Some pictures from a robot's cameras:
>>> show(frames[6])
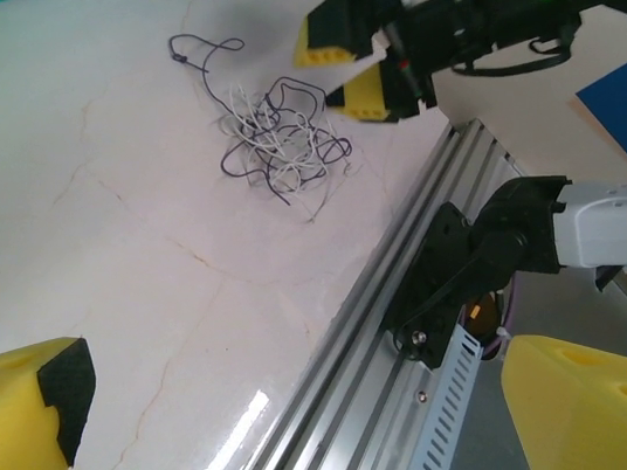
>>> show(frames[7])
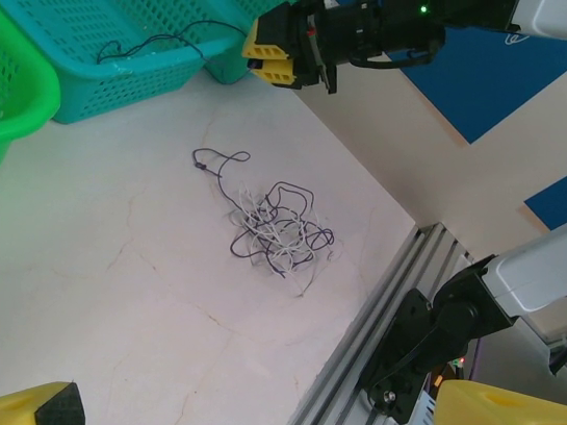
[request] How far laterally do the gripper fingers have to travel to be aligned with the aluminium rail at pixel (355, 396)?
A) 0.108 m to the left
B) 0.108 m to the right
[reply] B) 0.108 m to the right
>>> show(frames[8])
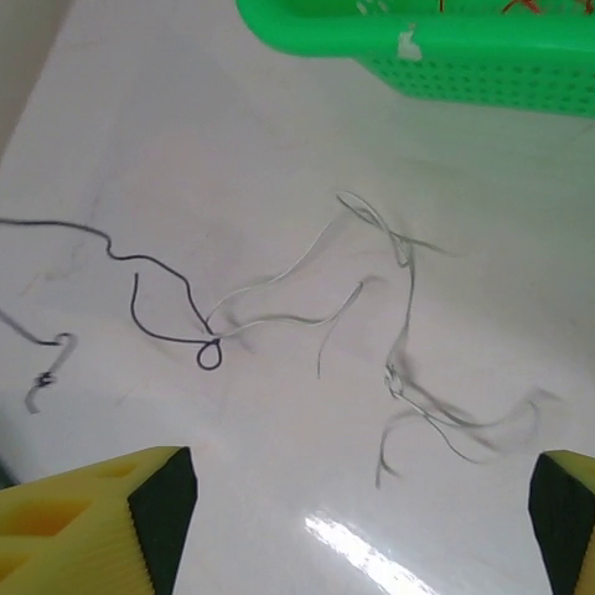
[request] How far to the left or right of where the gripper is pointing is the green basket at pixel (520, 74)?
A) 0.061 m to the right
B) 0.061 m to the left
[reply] A) 0.061 m to the right
